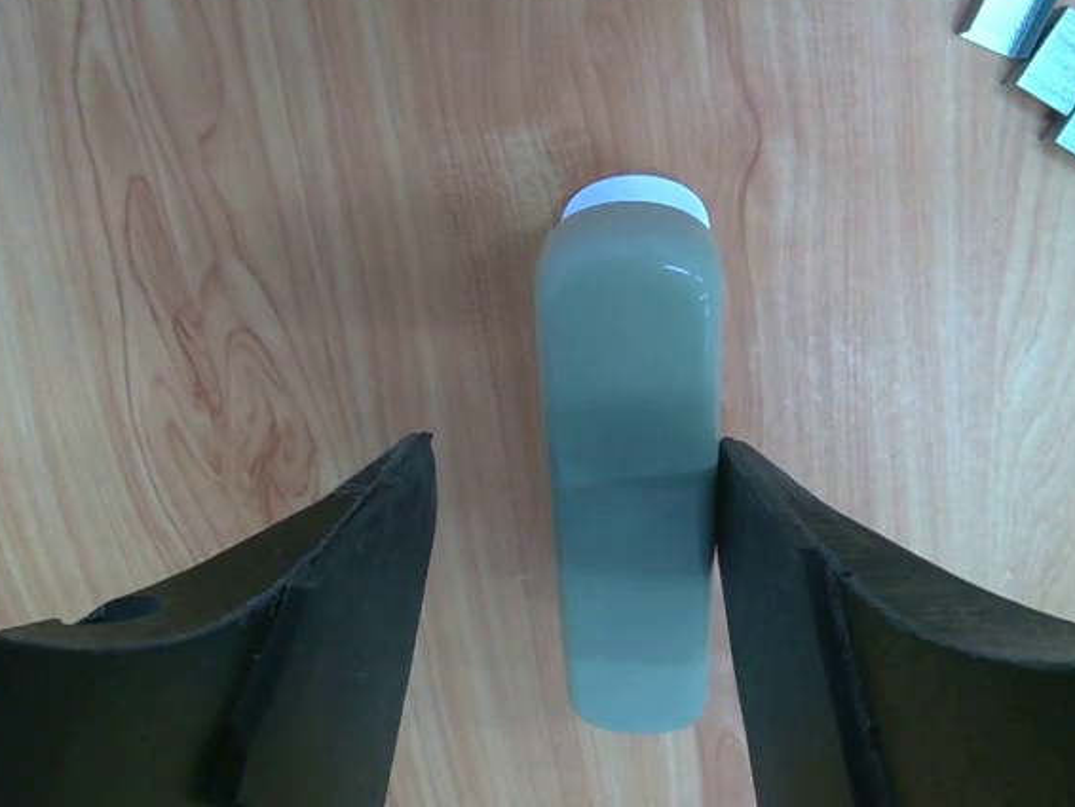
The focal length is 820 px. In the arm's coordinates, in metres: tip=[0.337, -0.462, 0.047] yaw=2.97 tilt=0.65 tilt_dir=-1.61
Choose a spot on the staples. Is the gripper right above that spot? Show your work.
Staples: pixel (1068, 56)
Going straight down, the gripper lands at: (572, 455)
Offset right in the image: about 0.089 m
Offset up in the image: about 0.073 m
Image right, in the arm's axes = (cos(yaw), sin(yaw)) = (cos(2.97), sin(2.97)) = (-0.985, 0.171)
Image up, in the arm's axes = (-sin(yaw), cos(yaw)) = (-0.171, -0.985)
Move = offset right * image right + offset up * image up = 0.089 * (-0.985, 0.171) + 0.073 * (-0.171, -0.985) = (-0.100, -0.057) m
New position = tip + move = (0.337, -0.462) + (-0.100, -0.057) = (0.237, -0.519) m
Length of the move = sqrt((-0.100)^2 + (-0.057)^2) = 0.115 m
Lined up (within 0.02 m)? 0.115 >= 0.02, so no
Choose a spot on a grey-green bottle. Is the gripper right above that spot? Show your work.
Grey-green bottle: pixel (631, 333)
Going straight down, the gripper lands at: (572, 455)
Offset right in the image: about 0.011 m
Offset up in the image: about 0.027 m
Image right, in the arm's axes = (cos(yaw), sin(yaw)) = (cos(2.97), sin(2.97)) = (-0.985, 0.171)
Image up, in the arm's axes = (-sin(yaw), cos(yaw)) = (-0.171, -0.985)
Move = offset right * image right + offset up * image up = 0.011 * (-0.985, 0.171) + 0.027 * (-0.171, -0.985) = (-0.015, -0.025) m
New position = tip + move = (0.337, -0.462) + (-0.015, -0.025) = (0.322, -0.487) m
Length of the move = sqrt((-0.015)^2 + (-0.025)^2) = 0.029 m
Lined up (within 0.02 m)? 0.029 >= 0.02, so no
